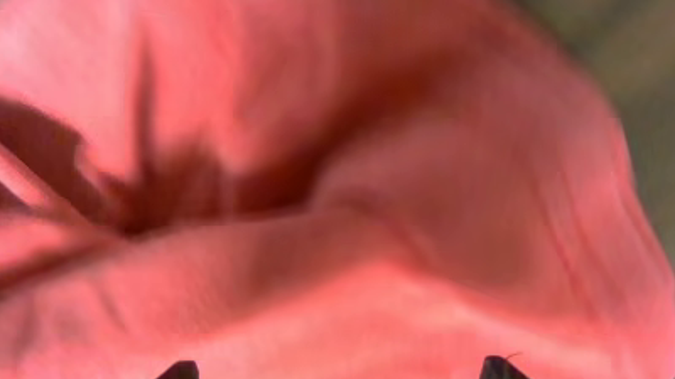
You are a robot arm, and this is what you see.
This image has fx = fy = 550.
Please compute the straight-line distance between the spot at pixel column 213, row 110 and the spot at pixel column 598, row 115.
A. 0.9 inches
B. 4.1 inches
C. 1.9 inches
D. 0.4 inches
B
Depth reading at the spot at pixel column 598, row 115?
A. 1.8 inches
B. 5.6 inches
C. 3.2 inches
B
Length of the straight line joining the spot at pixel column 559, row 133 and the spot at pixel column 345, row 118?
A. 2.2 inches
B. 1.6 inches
A
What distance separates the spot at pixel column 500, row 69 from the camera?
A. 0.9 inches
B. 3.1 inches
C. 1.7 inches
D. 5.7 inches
D
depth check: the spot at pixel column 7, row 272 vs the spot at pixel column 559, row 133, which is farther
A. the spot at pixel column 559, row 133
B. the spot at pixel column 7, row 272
B
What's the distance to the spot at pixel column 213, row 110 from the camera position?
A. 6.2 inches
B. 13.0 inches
A
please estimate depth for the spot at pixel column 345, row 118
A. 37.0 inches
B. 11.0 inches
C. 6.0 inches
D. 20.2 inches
C
